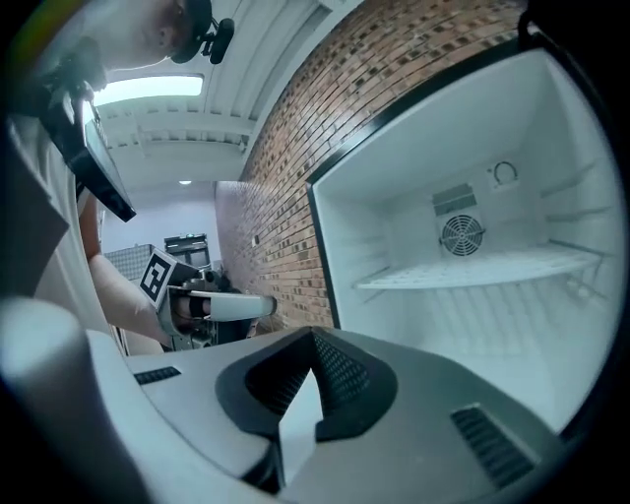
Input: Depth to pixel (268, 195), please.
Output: about 122.7 centimetres
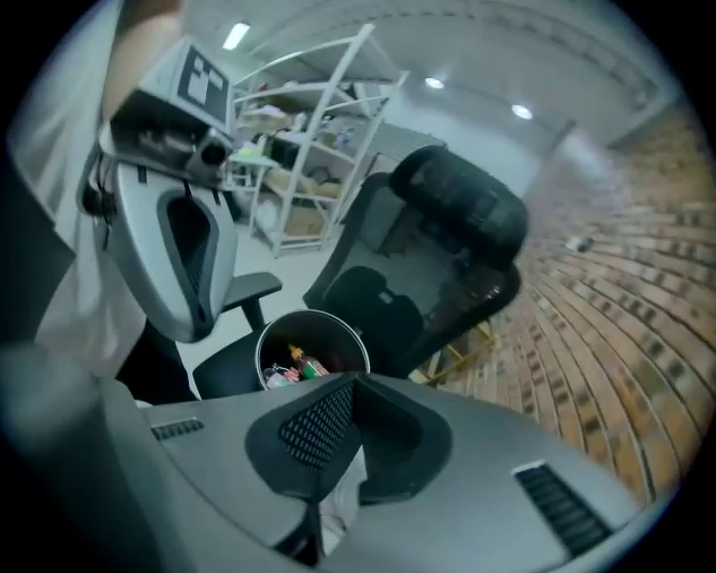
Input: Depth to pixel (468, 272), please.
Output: about 37.3 centimetres
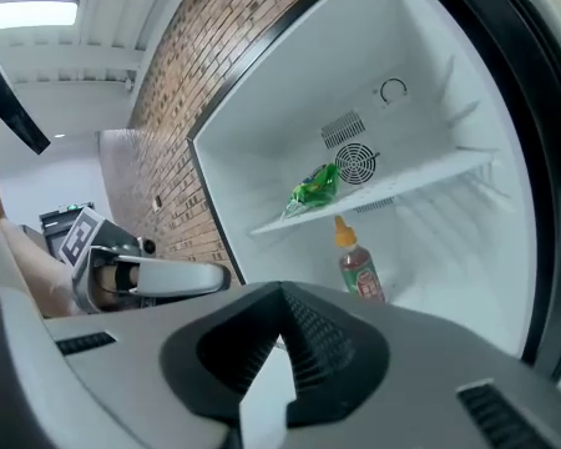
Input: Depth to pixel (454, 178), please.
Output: about 24.1 centimetres
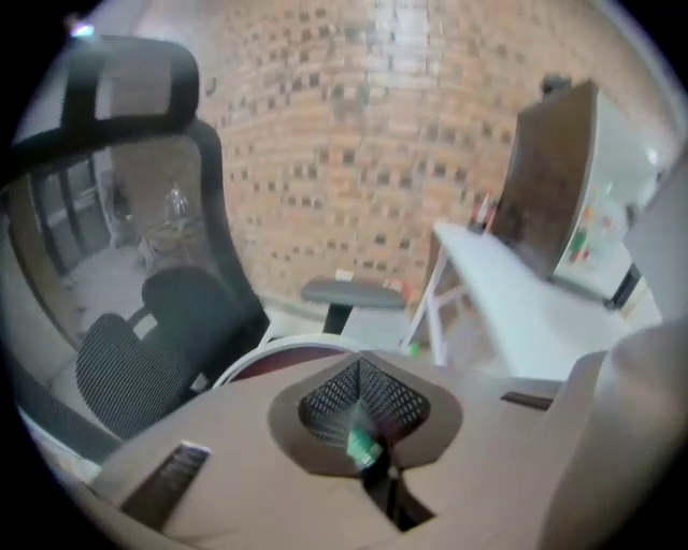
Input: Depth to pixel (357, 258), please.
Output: about 72.2 centimetres
